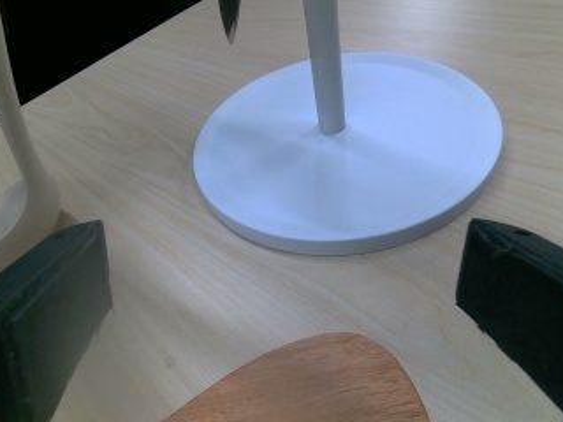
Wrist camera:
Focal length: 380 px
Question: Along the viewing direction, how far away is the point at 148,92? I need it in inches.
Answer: Its depth is about 15.5 inches.

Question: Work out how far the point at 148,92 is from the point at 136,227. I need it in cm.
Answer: Best guess: 19.7 centimeters.

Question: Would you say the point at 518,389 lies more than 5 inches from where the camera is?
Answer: Yep.

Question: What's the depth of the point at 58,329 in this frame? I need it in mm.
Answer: Roughly 65 millimeters from the viewpoint.

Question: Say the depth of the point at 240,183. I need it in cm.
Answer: Estimated at 25.4 centimeters.

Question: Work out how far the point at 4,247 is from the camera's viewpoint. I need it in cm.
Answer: Somewhere near 23.0 centimeters.

